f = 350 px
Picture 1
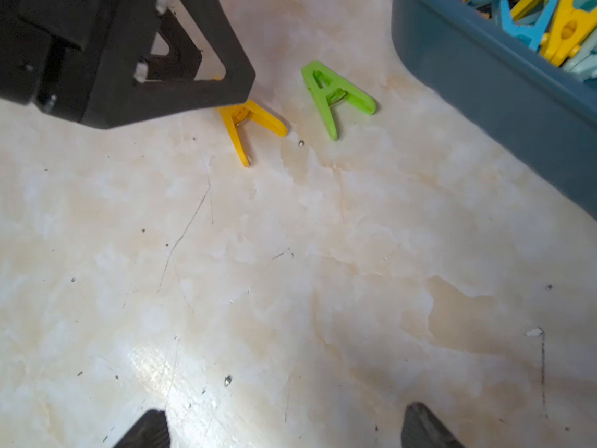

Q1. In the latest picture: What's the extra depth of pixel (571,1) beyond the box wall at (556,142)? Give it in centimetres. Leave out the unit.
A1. 3.0

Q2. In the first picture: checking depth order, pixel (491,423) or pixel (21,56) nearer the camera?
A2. pixel (21,56)

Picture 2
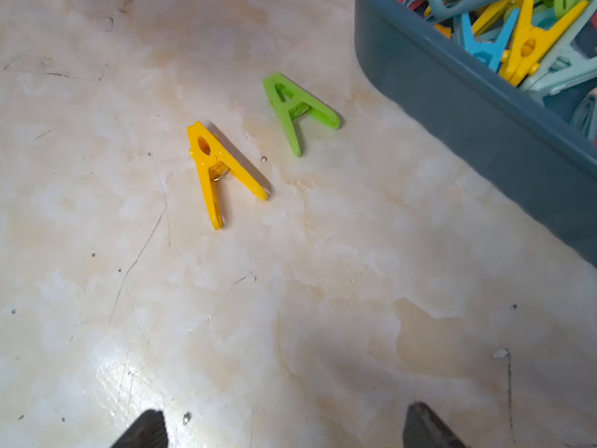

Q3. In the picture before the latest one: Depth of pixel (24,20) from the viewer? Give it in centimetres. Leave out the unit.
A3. 8.2

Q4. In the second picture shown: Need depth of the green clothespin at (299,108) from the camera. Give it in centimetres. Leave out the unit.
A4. 19.6

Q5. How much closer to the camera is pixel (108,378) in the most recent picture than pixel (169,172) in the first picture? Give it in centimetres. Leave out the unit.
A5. 4.4

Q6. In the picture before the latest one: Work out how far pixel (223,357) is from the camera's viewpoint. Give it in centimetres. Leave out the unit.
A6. 17.7

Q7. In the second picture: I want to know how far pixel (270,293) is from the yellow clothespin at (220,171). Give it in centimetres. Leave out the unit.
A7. 6.7

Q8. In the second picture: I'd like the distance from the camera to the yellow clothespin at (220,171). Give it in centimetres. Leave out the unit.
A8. 18.9

